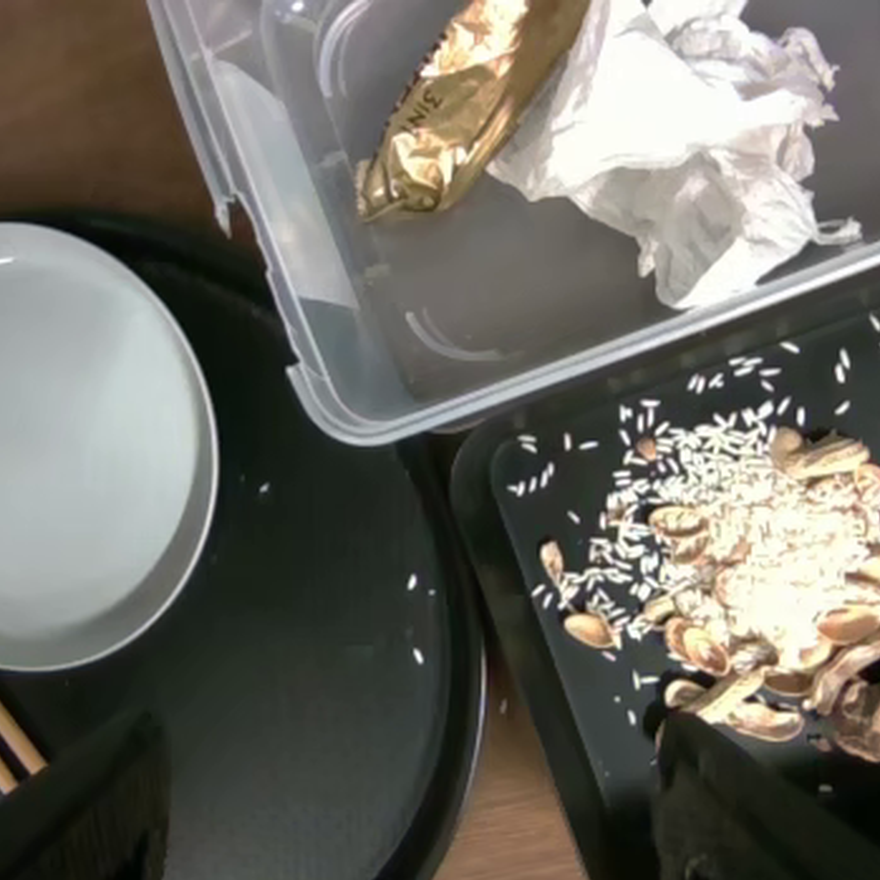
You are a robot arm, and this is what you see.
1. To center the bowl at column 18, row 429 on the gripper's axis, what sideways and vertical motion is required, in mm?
173 to the left and 70 down
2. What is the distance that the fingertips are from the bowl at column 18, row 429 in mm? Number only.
319
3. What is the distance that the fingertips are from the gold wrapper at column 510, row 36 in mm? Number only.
263
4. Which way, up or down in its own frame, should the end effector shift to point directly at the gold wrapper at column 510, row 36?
up
